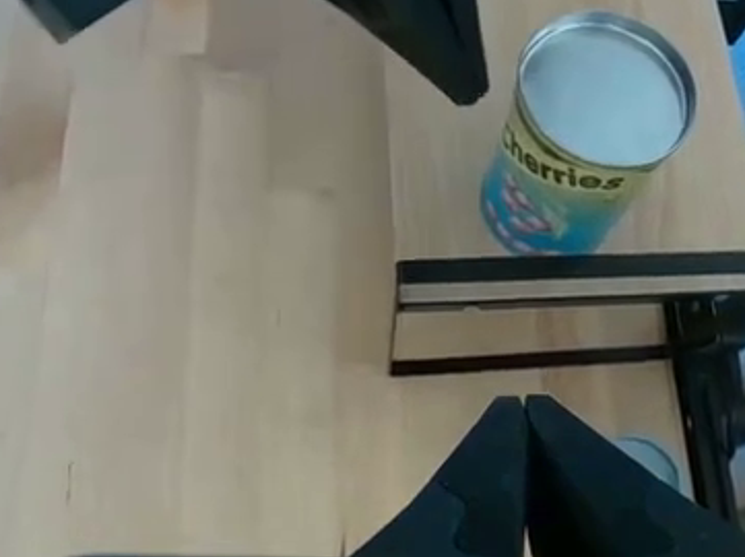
the can seen at <601, 114> depth value ... 24.4 cm
the can seen at <601, 114> aperture needed ... 5.8 cm
true length of the can seen at <601, 114> ... 9.8 cm
